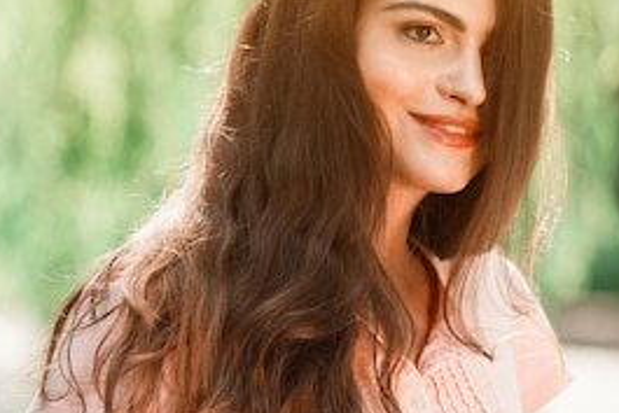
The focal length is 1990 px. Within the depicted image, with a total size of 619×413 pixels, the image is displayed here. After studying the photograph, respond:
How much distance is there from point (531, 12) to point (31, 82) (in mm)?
2795

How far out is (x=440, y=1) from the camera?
1753 millimetres

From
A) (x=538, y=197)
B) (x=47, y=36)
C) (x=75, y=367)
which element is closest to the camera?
(x=75, y=367)

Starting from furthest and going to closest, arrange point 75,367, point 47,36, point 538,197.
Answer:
point 47,36, point 538,197, point 75,367

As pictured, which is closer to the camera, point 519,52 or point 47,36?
point 519,52

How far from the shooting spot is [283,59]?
69.1 inches

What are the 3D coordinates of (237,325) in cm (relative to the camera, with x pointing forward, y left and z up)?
(165, 6, -10)

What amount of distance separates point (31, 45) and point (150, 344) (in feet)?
9.70

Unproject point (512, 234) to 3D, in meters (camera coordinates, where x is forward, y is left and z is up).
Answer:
(2.15, -0.22, -0.03)

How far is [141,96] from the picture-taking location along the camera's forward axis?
451cm

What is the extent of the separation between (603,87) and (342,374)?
3.84 metres

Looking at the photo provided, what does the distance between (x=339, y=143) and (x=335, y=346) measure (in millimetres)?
174

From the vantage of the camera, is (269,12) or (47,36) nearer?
(269,12)

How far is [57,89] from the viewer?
448cm

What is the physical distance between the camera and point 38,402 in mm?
1577

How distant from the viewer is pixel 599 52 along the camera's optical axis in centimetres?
535

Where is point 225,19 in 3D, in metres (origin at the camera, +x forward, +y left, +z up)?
(4.49, 0.19, 0.42)

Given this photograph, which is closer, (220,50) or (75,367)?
(75,367)

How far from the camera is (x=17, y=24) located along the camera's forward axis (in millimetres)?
4432

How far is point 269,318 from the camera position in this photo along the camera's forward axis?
1.65m

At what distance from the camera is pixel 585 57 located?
5.32 m

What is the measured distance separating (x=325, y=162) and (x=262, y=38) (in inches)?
5.8

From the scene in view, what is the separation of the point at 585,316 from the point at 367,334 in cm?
1895
